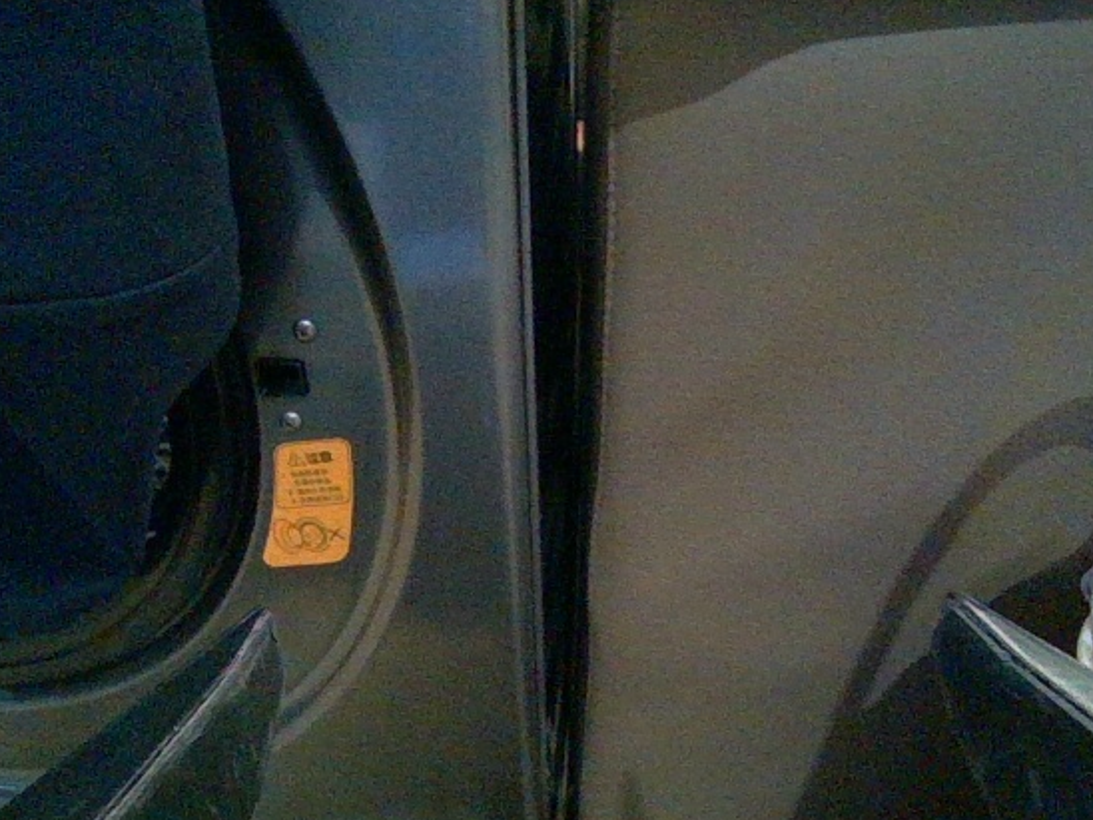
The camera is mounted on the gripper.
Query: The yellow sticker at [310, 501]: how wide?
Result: 34 mm
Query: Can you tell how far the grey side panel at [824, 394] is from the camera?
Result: 296 mm
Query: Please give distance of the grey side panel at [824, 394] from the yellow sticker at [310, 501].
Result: 204 mm
